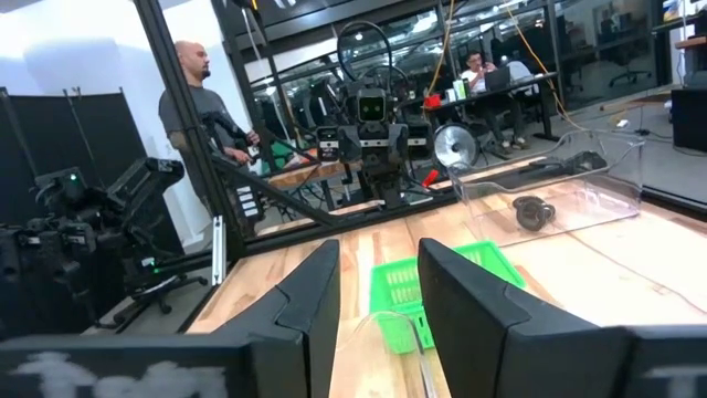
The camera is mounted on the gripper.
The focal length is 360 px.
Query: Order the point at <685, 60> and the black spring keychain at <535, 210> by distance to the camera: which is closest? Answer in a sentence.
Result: Looking at the point at <685, 60> and the black spring keychain at <535, 210>, what sits nearer the lens is the black spring keychain at <535, 210>.
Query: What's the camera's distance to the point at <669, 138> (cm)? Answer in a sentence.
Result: The estimated depth of the point at <669, 138> from the camera is 316.9 centimetres.
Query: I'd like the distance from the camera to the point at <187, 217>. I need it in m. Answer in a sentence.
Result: The range from the camera to the point at <187, 217> is 3.550 metres.
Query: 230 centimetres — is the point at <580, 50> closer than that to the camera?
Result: nope
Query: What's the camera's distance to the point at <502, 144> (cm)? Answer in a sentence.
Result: The camera sees the point at <502, 144> at a depth of 407.7 centimetres.
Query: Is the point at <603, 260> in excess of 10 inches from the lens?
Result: yep
